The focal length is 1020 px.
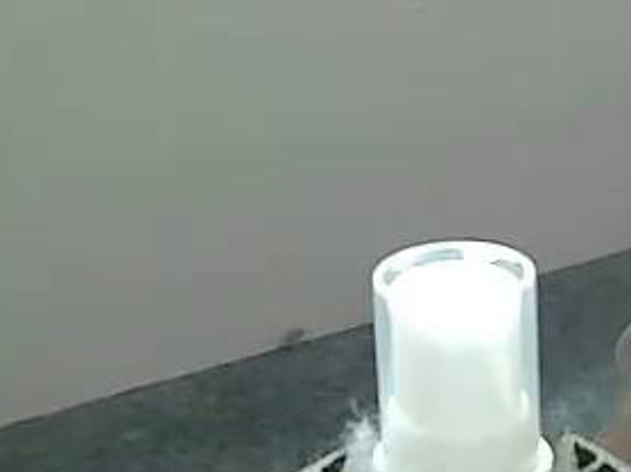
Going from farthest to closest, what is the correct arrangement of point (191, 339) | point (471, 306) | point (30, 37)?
point (191, 339)
point (30, 37)
point (471, 306)

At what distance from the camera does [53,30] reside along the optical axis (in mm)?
430

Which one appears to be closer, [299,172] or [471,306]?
[471,306]

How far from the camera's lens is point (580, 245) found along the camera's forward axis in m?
0.620

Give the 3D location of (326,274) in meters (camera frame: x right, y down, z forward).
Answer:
(0.006, 0.020, 0.534)

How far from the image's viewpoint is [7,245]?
0.449 meters

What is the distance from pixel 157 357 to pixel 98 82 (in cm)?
13.5

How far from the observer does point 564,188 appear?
598 mm

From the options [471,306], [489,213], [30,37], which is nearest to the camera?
[471,306]

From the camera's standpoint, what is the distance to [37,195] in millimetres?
448

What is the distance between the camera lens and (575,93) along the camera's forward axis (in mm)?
579

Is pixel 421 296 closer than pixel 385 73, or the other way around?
pixel 421 296

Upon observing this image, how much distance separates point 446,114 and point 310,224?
94 millimetres

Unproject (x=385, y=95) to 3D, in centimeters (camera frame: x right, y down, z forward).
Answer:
(3.5, -7.0, 51.7)

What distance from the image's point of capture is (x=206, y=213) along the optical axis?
0.489 meters

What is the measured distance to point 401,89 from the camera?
0.520 meters

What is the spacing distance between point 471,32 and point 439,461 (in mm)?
441

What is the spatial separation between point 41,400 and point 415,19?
0.836 ft

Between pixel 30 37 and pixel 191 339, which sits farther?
pixel 191 339

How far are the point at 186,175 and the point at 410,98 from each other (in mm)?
124

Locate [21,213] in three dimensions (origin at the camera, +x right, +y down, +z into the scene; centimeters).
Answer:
(-12.3, -0.9, 44.7)

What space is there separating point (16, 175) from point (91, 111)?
4.1 centimetres

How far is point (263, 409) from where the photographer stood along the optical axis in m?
0.465
